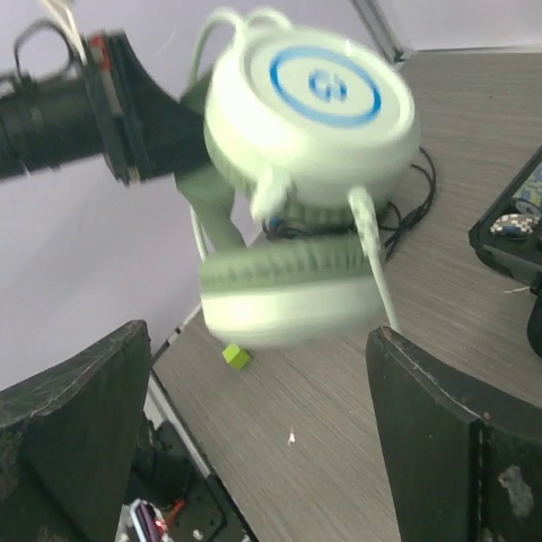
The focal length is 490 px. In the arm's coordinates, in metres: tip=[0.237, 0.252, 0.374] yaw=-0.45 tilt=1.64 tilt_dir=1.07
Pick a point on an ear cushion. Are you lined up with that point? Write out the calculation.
Ear cushion: at (280, 264)
Where the gripper would land if it went straight down: below the image
Gap right in the image: about -0.016 m
Gap up in the image: about 0.077 m
Image right, in the arm's axes = (cos(yaw), sin(yaw)) = (cos(-0.45), sin(-0.45)) = (0.900, -0.435)
Image up, in the arm's axes = (-sin(yaw), cos(yaw)) = (0.435, 0.900)
Move = gap right * image right + gap up * image up = -0.016 * (0.900, -0.435) + 0.077 * (0.435, 0.900) = (0.019, 0.076) m
Goal = tip + move = (0.237, 0.252) + (0.019, 0.076) = (0.256, 0.328) m
Length of the move = sqrt(0.019^2 + 0.076^2) = 0.078 m
Lined up (within 0.02 m)? 0.078 >= 0.02, so no
